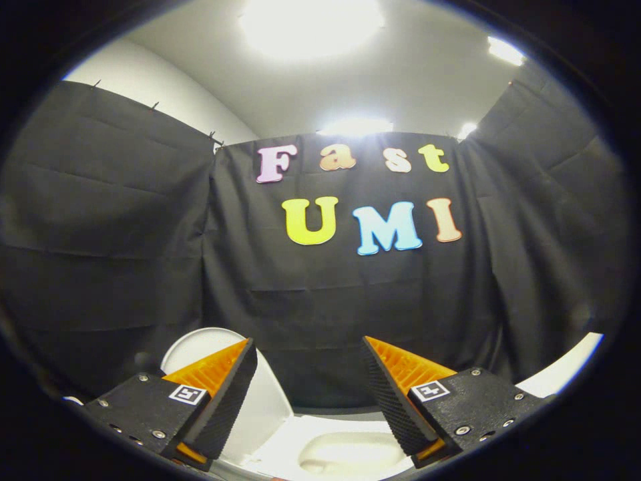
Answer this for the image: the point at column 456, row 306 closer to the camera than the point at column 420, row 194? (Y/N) Y
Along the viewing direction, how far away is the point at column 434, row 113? about 2205 mm
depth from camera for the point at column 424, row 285 about 1060 mm
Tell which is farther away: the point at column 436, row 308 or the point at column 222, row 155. the point at column 222, row 155
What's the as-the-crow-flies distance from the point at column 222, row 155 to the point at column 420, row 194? about 1348 mm
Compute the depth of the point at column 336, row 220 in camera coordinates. about 1195 mm
